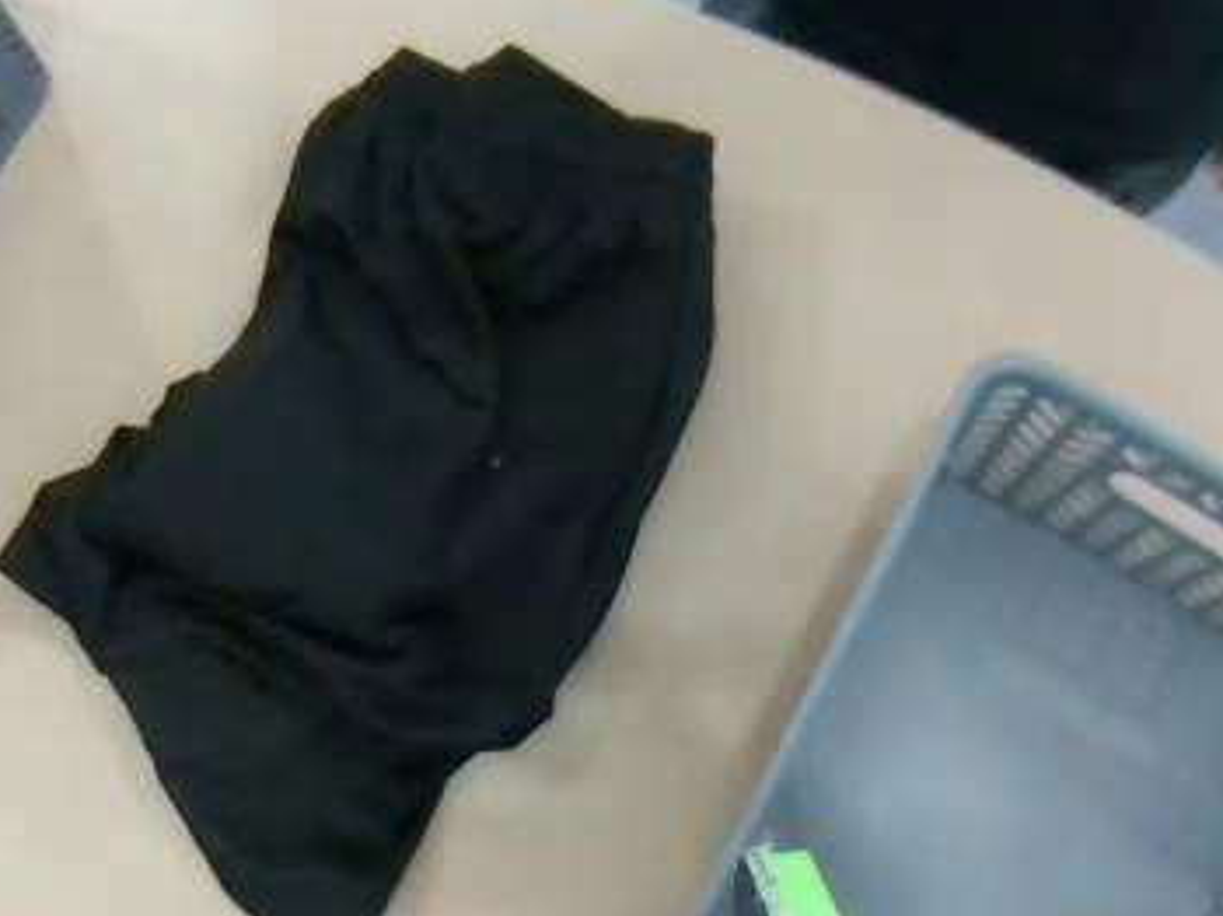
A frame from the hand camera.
Operator: For the basket at [1109, 767], the stationary target, which direction must the plain black garment at [340, 575] be moved horizontally in the image?
(1) left
(2) right
Robot: 2
Operator: Which way does the basket at [1109, 767] have to go in the picture to reach the plain black garment at [340, 575]? Up or down?
(1) down
(2) up
Robot: 2
Operator: if the fingers only open to 39 centimetres, is the plain black garment at [340, 575] too wide for them?
(1) Yes
(2) No
Robot: 2
